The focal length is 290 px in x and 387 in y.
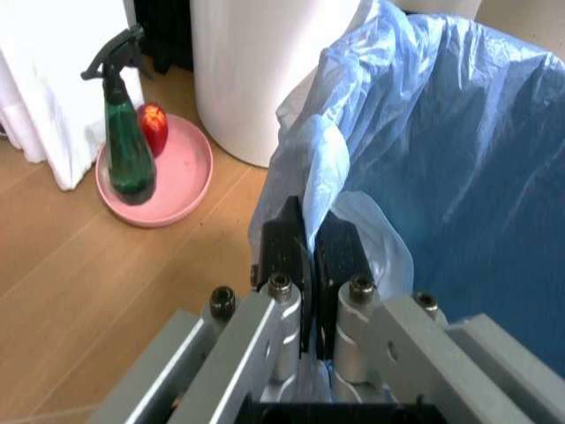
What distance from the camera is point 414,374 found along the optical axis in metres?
0.067

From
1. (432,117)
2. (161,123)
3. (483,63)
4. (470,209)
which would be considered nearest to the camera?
(483,63)

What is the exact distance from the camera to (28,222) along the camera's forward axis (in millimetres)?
476

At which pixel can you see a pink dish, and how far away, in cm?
[189,172], 58.5 cm

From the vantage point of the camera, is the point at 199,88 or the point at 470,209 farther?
the point at 199,88

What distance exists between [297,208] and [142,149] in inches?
17.77

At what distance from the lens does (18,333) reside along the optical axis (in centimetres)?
40.3

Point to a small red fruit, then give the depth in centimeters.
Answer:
[154, 128], 53.6 centimeters

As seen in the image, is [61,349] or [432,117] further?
[61,349]

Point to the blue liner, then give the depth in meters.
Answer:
[310, 169], 0.110 meters

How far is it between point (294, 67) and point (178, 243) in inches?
12.20

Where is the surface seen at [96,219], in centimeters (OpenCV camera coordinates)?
(-32.9, 0.8, 50.4)

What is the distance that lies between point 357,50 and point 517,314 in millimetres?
201

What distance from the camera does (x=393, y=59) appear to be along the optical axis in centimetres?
14.3

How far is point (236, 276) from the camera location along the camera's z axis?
1.698 ft

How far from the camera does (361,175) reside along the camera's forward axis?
0.231 m

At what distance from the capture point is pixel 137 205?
20.78 inches

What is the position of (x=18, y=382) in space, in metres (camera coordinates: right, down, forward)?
(-0.352, 0.169, 0.378)

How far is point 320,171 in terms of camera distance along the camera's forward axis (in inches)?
4.11

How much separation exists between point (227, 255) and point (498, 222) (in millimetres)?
417
